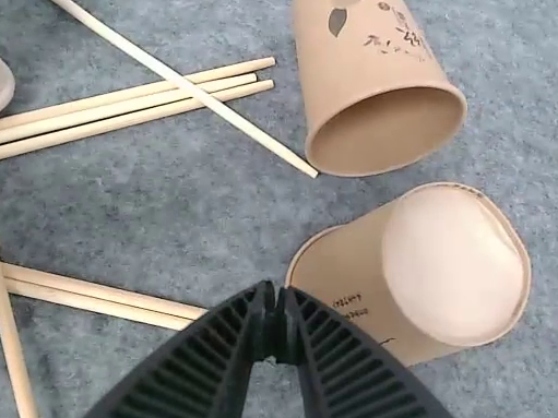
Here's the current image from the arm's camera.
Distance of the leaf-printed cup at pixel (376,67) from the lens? 20 cm
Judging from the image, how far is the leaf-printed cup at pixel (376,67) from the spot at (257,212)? 9 cm
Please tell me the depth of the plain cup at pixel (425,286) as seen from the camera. 15 cm
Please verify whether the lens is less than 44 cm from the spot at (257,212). Yes
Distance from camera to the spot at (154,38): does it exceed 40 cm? No
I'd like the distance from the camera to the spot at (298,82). 27 cm
